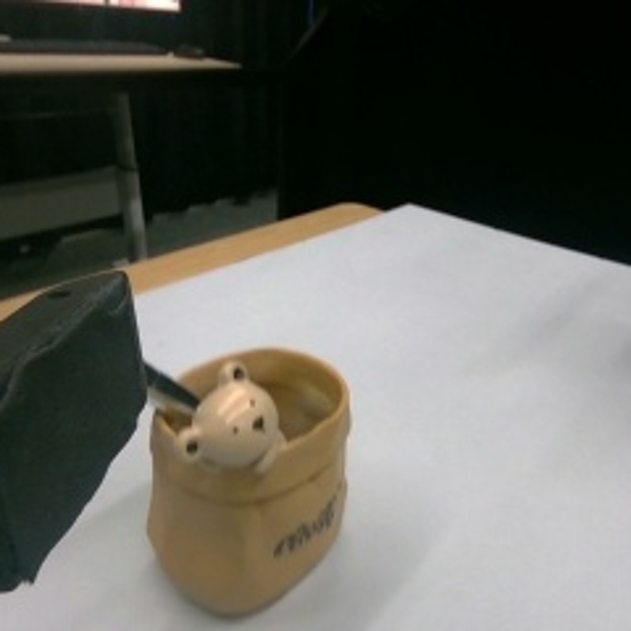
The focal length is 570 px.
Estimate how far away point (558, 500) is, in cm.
29.7
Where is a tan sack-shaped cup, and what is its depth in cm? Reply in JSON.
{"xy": [243, 508], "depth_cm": 20.2}
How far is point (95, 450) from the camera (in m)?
0.076
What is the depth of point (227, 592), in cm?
21.6
